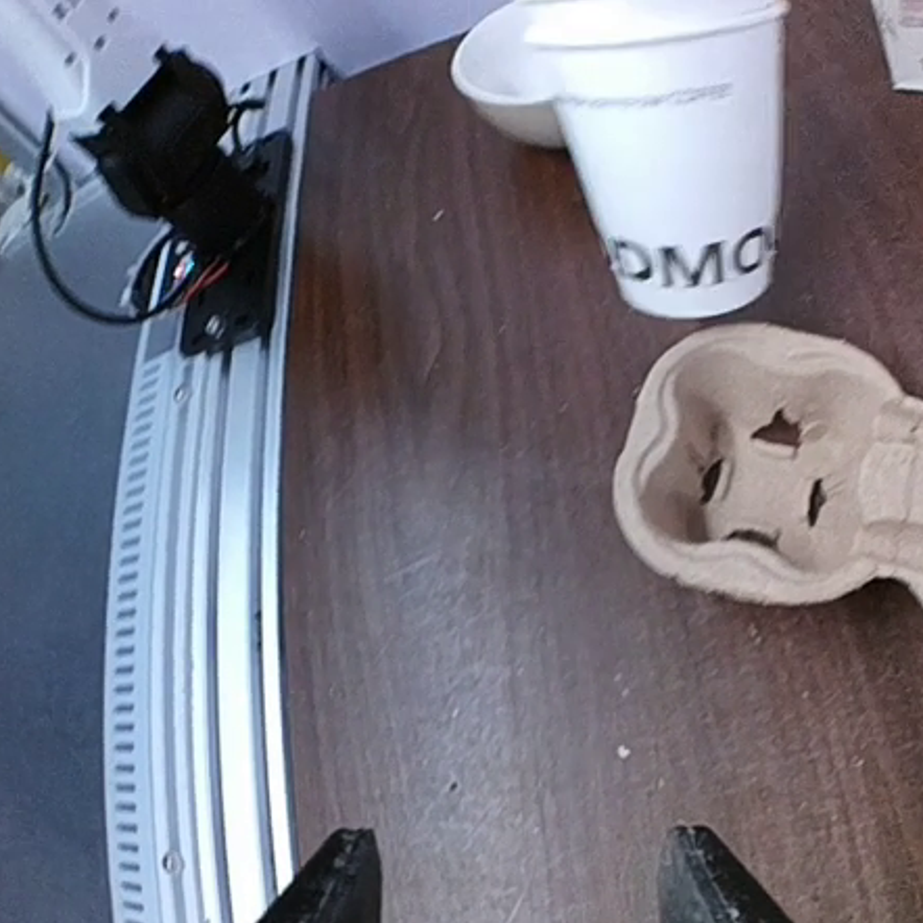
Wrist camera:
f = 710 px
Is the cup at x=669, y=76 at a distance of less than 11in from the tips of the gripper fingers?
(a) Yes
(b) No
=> a
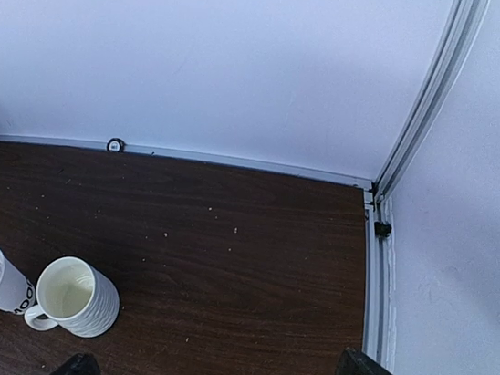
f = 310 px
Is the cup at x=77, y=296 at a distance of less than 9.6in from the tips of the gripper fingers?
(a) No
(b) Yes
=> a
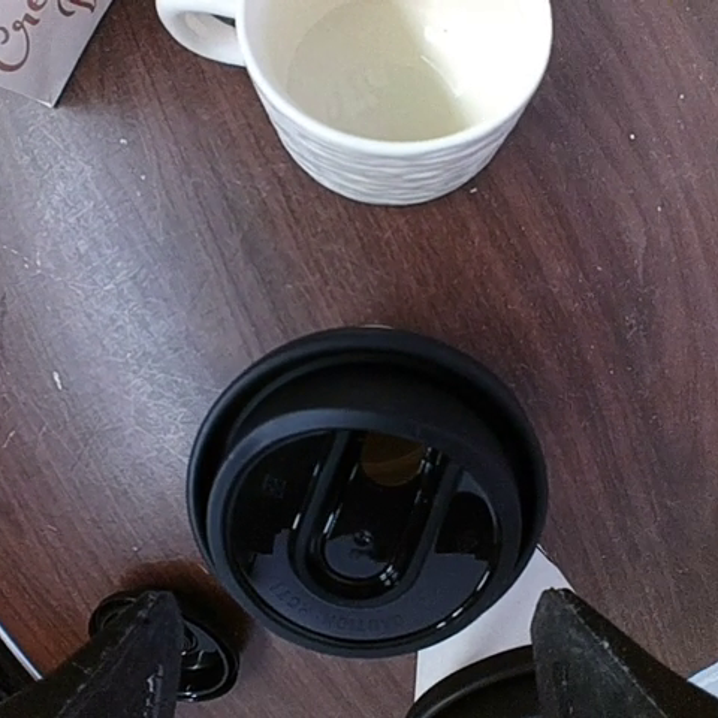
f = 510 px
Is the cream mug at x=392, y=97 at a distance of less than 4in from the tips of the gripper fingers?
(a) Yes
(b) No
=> b
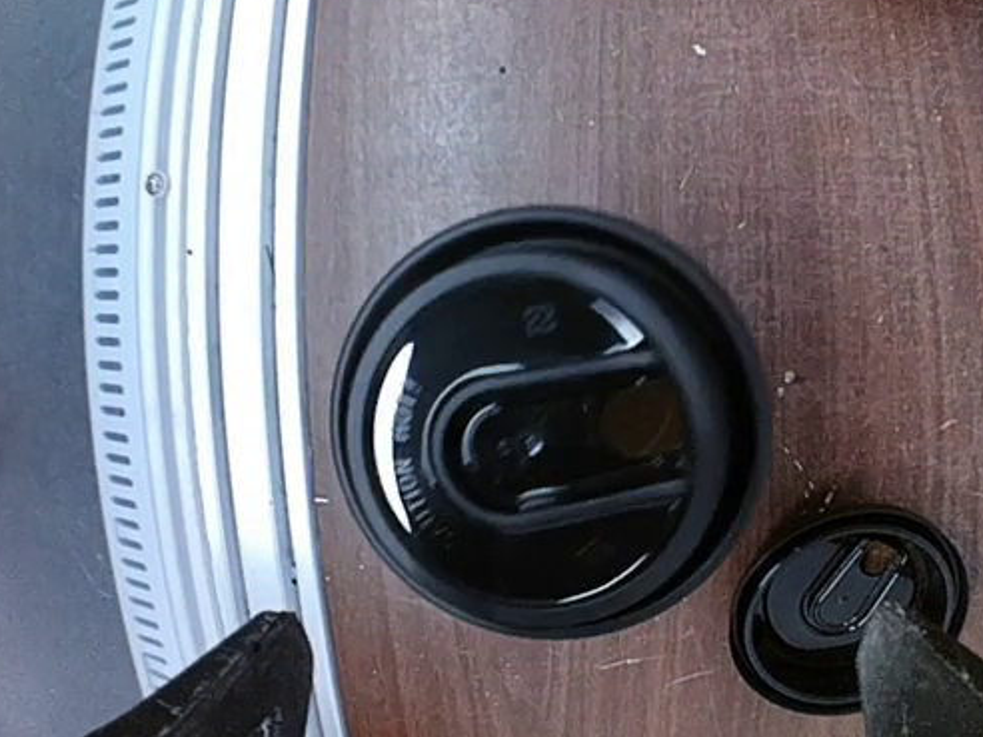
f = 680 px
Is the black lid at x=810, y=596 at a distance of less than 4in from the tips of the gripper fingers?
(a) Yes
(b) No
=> b
